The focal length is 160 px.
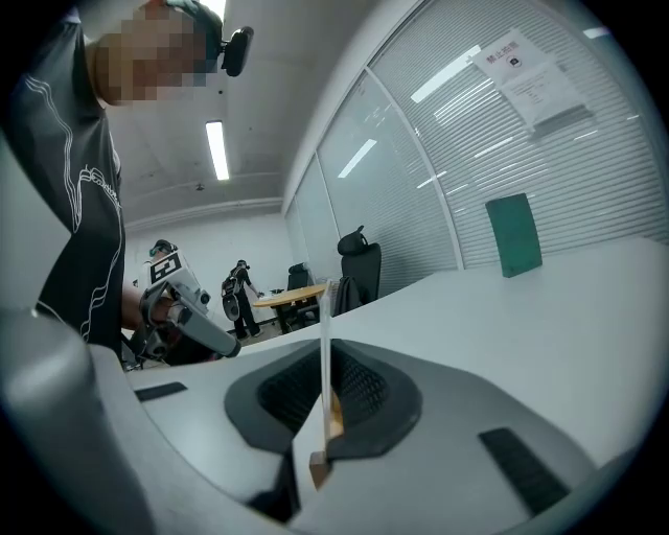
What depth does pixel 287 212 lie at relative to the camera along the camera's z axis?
3.45 metres

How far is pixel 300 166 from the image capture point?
7.371ft

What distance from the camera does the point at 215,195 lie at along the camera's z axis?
3232 mm

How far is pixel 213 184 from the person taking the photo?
9.685 ft

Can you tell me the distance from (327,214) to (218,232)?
3.14 m

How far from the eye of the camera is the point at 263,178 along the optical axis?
11.234ft

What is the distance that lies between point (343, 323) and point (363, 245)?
2.208ft

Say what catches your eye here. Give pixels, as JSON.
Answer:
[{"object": "card", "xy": [324, 312]}, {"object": "wooden holder", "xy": [332, 418]}, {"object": "green board", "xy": [515, 235]}]

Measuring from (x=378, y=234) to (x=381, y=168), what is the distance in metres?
0.50

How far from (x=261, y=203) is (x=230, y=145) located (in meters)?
1.44

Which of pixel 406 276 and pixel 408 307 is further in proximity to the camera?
pixel 406 276

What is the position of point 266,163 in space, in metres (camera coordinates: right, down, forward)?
(-1.550, -2.357, 3.158)

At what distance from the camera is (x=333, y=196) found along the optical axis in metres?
1.66

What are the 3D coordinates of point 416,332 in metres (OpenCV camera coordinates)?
(0.179, 0.146, 0.299)

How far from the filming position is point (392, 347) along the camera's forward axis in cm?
27.5

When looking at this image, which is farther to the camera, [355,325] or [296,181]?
[296,181]

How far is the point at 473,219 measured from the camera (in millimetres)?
595

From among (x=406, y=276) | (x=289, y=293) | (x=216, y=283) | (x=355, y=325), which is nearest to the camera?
(x=355, y=325)
